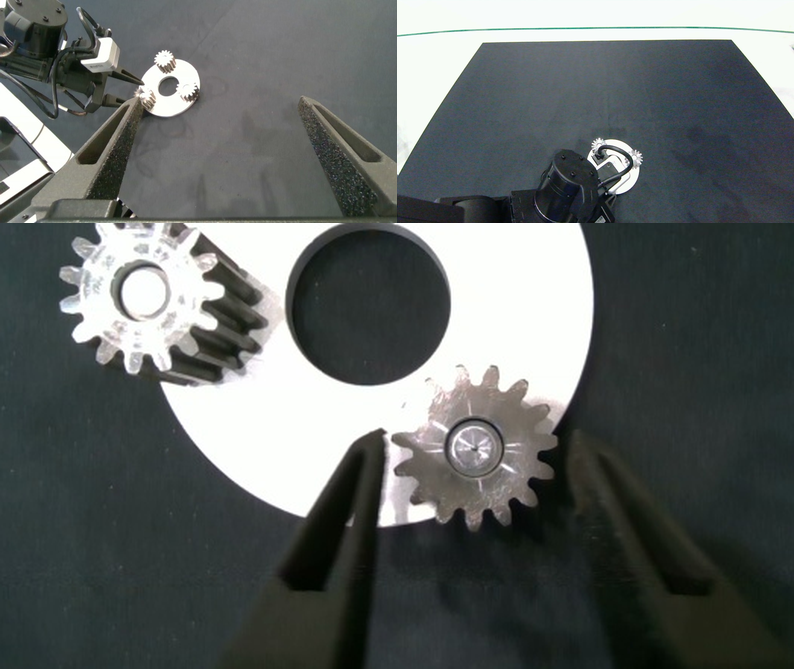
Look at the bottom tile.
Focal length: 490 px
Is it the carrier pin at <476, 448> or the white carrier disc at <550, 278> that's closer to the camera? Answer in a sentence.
In the comparison between the carrier pin at <476, 448> and the white carrier disc at <550, 278>, the closer to the camera is the carrier pin.

